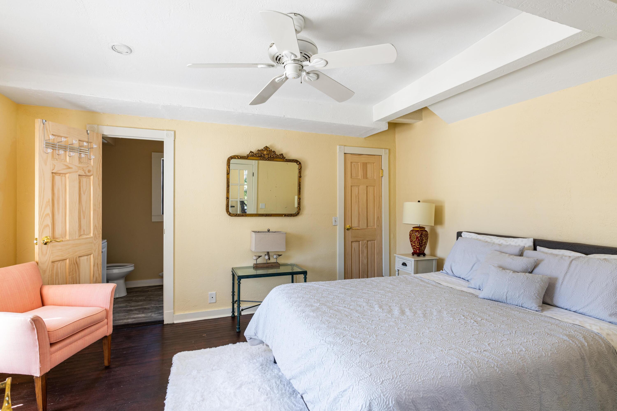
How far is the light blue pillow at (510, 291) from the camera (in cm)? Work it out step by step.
Edges: (487, 280), (543, 293)
Real size ≈ 39.8 cm
Size in pixels = √((543 - 487)² + (293 - 280)²) = 57 px
Focal length ≈ 290 px
Depth = focal length × real size / size in pixels = 290 × 39.8 / 57 = 202.5 cm
